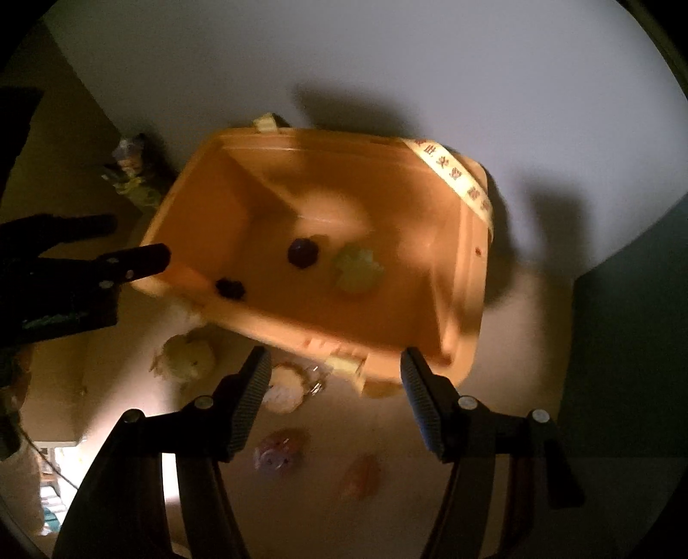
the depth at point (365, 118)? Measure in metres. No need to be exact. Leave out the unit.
0.20
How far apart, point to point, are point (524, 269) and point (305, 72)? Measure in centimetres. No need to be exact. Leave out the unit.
35
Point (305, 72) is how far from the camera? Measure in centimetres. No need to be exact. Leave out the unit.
17
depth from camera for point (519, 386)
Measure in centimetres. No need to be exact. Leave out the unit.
25
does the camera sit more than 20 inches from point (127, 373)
Nope.
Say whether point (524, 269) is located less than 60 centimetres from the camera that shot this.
Yep.
